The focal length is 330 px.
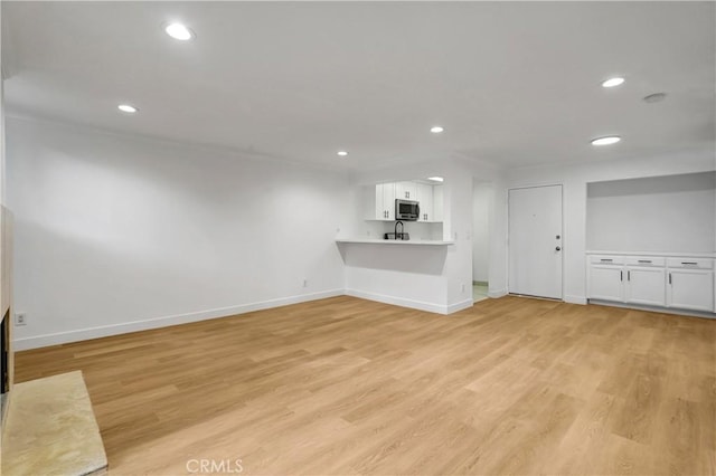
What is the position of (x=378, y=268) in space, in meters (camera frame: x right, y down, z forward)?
(0.36, 0.54, 5.80)

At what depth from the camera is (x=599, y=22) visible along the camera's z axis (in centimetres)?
182

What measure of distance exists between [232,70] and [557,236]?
5576mm

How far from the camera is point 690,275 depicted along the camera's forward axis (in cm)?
465

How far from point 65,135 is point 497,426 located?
16.0 ft

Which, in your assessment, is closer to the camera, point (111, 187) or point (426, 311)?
point (111, 187)

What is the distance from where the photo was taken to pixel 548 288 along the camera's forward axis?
580 cm

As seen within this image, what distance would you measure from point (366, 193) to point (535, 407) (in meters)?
4.83

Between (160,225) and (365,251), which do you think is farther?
(365,251)

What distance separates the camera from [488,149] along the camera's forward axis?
4.61 m

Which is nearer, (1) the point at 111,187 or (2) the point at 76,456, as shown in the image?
(2) the point at 76,456

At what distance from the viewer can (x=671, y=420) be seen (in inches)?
83.2

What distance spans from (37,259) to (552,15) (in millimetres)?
4888

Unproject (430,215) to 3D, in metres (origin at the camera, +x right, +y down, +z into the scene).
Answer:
(1.71, -0.54, 7.81)

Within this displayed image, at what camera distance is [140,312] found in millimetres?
4043

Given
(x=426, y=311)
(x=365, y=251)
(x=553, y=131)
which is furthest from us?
(x=365, y=251)

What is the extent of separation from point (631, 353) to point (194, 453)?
3906 mm

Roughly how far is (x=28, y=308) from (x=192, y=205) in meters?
1.97

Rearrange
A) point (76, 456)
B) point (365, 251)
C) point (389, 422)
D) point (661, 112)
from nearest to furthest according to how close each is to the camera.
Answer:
point (76, 456) → point (389, 422) → point (661, 112) → point (365, 251)

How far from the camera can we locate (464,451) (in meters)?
1.82

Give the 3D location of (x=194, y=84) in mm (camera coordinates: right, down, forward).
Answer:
(-1294, -1214, 2600)

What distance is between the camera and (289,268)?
5477mm

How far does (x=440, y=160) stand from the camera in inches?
192
